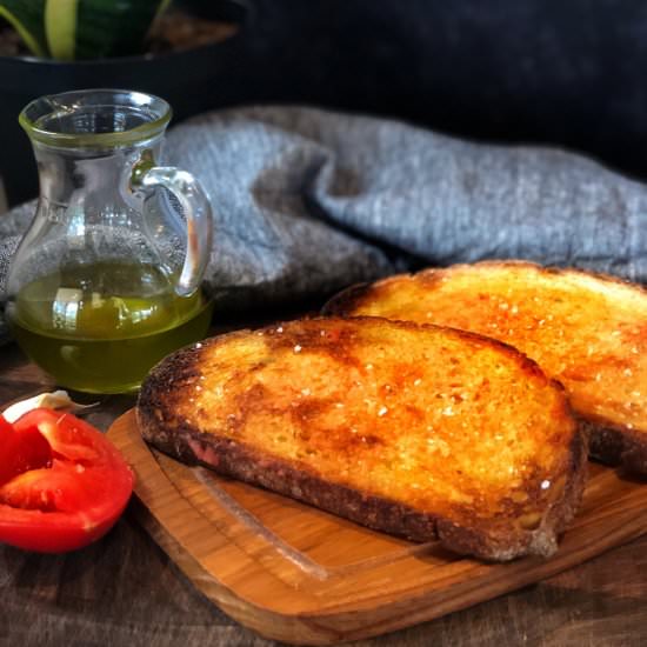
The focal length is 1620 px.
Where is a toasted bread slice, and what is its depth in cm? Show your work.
Position in the image: (380, 427)
Opposite edges: (147, 378), (581, 469)
Apparent size = √((581 − 147)² + (469 − 378)²) = 443 px
Physical size ≈ 14.9 cm
Distance = focal length × physical size ÷ apparent size = 1620 × 14.9 ÷ 443 = 54.5 cm
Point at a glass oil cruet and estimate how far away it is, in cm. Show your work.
Position in the image: (107, 242)
Opposite edges: (107, 89), (107, 391)
Apparent size = 391 − 89 = 302 px
Physical size ≈ 11.0 cm
Distance = focal length × physical size ÷ apparent size = 1620 × 11.0 ÷ 302 = 59.0 cm
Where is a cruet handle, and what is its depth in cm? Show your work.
Position in the image: (193, 219)
Opposite edges: (169, 166), (199, 286)
Apparent size = √((199 − 169)² + (286 − 166)²) = 124 px
Physical size ≈ 4.4 cm
Distance = focal length × physical size ÷ apparent size = 1620 × 4.4 ÷ 124 = 57.5 cm
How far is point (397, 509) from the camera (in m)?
0.517
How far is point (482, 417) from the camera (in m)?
0.546
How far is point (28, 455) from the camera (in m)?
0.542
